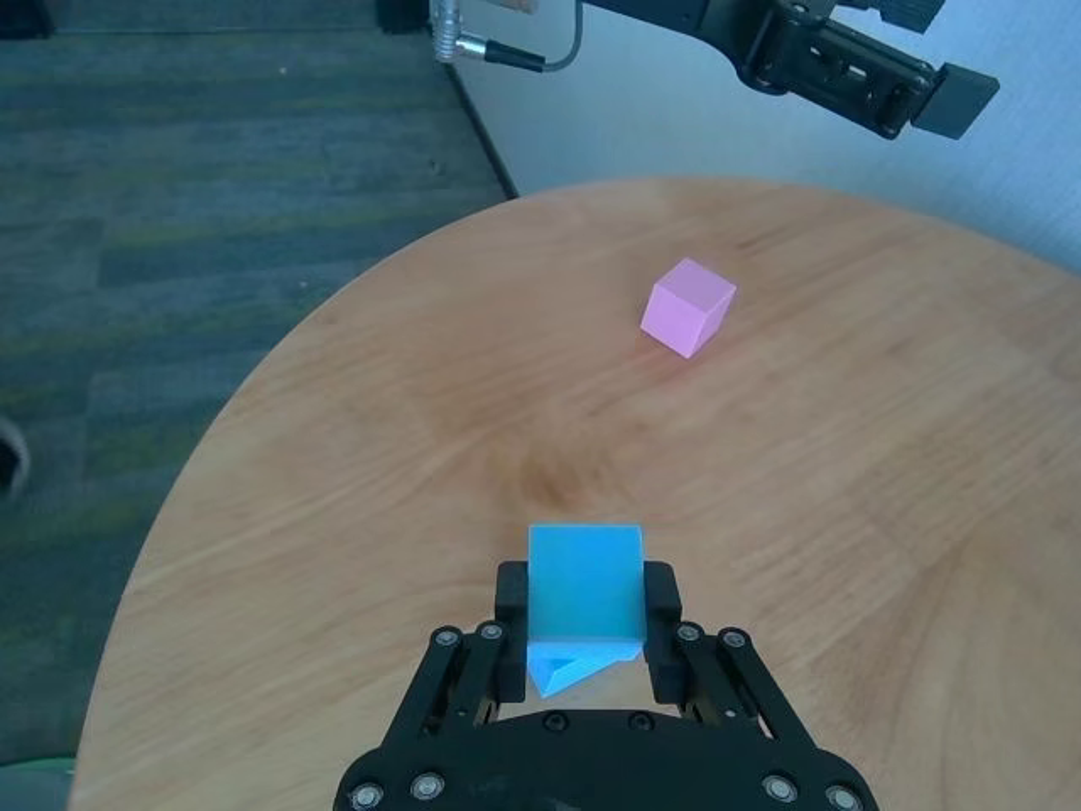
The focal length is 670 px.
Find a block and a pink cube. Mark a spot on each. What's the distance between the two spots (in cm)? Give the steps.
Block: at (586, 590), depth ~ 16.9 cm
Pink cube: at (693, 296), depth ~ 31.5 cm
Offset across the image ~ 11.6 cm
Depth offset = 31.5 - 16.9 = 14.6 cm
Straight-line distance = sqrt(offset across the image**2 + depth offset**2) = sqrt(11.6**2 + 14.6**2) = 18.6 cm
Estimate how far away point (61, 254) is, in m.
1.372
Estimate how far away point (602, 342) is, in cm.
33.3
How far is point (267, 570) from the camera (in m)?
0.243
